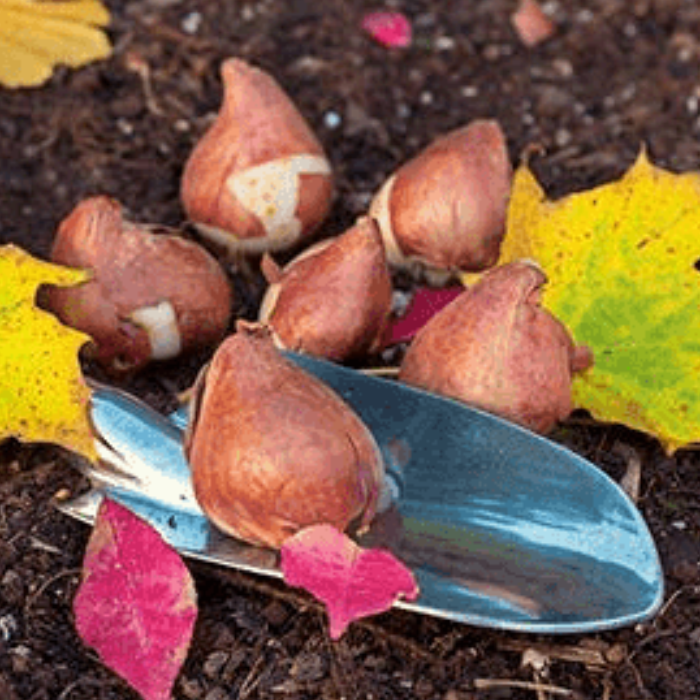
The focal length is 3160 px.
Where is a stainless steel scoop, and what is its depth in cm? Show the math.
Location: (438, 511)
Edges: (100, 443), (657, 558)
Size in the image = sqrt((657 - 100)^2 + (558 - 443)^2) = 569 px
True size ≈ 12.8 cm
Depth = focal length * true size / size in the image = 3160 * 12.8 / 569 = 71.1 cm
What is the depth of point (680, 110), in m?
0.875
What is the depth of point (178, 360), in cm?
77.4
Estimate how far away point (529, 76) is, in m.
0.884
